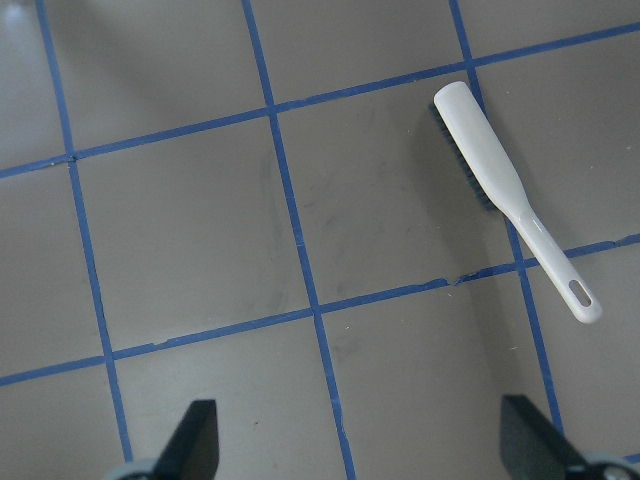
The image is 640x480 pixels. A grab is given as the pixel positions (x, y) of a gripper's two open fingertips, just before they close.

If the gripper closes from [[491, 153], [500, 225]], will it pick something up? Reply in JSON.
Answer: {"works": false, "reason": "too_narrow"}

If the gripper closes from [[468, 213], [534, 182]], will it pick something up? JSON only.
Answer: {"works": true}

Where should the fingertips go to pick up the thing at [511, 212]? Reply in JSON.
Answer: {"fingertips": [[479, 211], [526, 189]]}

